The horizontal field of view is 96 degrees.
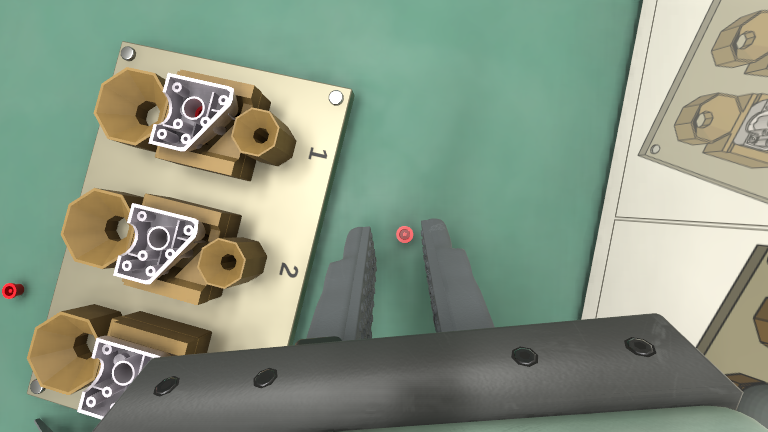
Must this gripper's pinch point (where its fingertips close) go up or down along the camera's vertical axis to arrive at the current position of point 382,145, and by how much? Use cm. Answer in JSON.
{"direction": "up", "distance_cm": 5.0}

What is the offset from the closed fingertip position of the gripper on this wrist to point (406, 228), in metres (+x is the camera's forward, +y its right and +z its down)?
(0.017, 0.005, -0.006)

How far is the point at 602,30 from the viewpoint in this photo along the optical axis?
18.3 centimetres

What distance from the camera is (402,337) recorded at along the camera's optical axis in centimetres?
7.5

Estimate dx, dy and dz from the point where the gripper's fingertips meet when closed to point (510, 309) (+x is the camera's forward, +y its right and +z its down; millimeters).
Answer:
(16, 58, 36)

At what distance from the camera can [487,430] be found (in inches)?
2.11

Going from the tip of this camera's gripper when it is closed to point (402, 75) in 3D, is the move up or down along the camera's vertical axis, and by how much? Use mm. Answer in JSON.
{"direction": "up", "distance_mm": 88}

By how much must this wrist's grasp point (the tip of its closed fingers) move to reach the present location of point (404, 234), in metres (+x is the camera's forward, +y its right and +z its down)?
(0.018, 0.004, -0.002)

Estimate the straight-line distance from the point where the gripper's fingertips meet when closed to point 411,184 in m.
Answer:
0.038

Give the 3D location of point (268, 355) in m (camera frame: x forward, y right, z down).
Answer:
(0.075, -0.025, 0.030)

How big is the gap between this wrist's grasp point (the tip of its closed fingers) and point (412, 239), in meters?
0.024

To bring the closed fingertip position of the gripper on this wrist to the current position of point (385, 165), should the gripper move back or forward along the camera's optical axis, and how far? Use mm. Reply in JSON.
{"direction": "forward", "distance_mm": 25}

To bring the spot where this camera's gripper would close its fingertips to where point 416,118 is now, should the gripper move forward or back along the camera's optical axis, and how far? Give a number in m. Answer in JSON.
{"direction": "forward", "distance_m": 0.025}

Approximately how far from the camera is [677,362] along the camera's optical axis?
0.060 metres

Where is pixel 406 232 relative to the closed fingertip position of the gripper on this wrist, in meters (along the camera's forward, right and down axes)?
(0.021, 0.005, -0.003)

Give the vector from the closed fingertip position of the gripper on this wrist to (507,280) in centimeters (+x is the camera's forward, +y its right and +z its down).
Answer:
(1.7, 5.7, 2.1)

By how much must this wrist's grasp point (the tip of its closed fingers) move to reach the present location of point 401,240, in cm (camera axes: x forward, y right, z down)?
(1.7, 0.2, 0.1)
